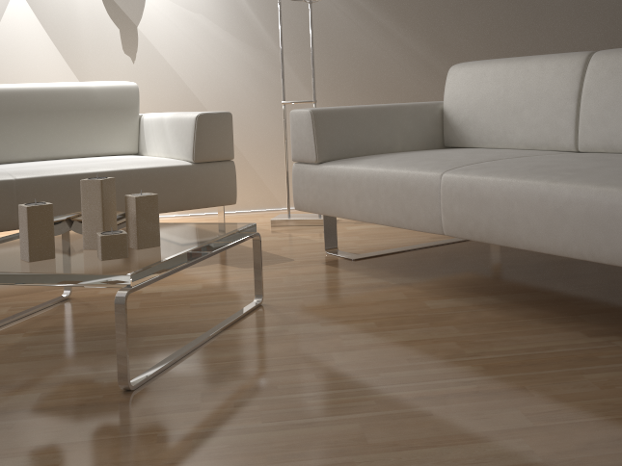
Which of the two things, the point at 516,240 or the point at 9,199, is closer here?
the point at 516,240

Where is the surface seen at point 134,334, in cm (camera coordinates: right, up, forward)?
(-48, -27, 237)

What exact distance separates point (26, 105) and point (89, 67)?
896 millimetres

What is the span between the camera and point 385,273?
9.75 ft

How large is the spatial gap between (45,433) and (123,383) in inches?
9.0

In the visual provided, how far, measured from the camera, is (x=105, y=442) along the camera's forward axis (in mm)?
1655

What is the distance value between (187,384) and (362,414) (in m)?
0.44

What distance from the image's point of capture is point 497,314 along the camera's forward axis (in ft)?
7.82

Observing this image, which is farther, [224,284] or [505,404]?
[224,284]

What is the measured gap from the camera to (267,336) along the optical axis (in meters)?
2.29

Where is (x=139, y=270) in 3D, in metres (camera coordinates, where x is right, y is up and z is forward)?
(-0.39, -0.08, 1.95)

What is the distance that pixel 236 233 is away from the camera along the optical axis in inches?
96.1

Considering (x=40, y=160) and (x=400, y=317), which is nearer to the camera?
(x=400, y=317)

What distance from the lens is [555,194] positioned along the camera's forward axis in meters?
2.14

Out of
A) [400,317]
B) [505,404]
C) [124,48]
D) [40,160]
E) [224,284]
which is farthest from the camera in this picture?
[124,48]

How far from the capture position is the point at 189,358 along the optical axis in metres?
2.14

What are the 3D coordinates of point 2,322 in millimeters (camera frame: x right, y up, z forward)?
(-893, -251, 2543)

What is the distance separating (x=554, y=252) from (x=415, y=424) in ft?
2.43

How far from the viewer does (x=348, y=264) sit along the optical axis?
3167 millimetres

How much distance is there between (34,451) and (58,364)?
527mm

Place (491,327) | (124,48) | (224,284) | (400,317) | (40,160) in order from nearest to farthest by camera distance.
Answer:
(491,327), (400,317), (224,284), (40,160), (124,48)

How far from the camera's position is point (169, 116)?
3.66 metres

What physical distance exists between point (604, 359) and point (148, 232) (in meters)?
1.15
